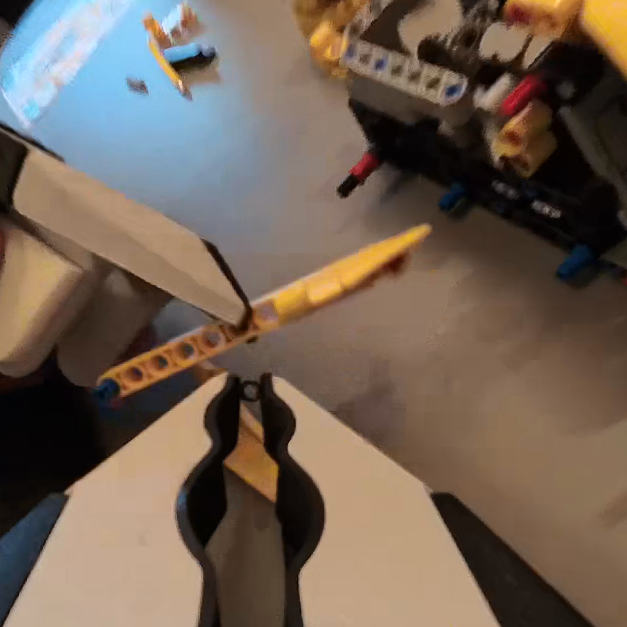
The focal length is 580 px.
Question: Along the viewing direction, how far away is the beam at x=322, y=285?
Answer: Approximately 5.6 inches.

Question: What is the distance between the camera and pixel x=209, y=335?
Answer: Roughly 6.1 inches.

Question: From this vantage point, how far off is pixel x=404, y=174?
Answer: It's 8.9 inches away.

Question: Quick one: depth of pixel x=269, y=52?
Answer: Depth: 12.8 inches.

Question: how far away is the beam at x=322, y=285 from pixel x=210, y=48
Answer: It comes to 10.0 inches.

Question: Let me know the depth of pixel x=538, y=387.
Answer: Pixel x=538, y=387 sits about 6.1 inches away.

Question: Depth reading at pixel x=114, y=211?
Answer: Approximately 5.8 inches.

